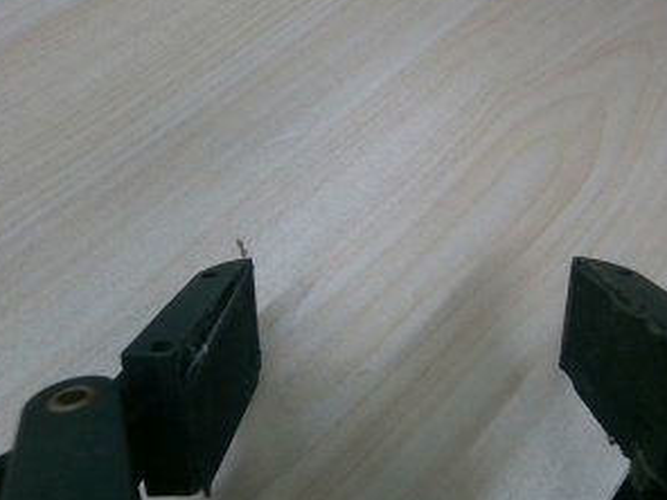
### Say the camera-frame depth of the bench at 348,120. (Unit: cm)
13.7 centimetres

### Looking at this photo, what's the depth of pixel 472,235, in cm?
12.5 centimetres

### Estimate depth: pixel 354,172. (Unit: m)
0.131 metres

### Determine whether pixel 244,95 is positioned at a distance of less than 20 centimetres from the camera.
Yep

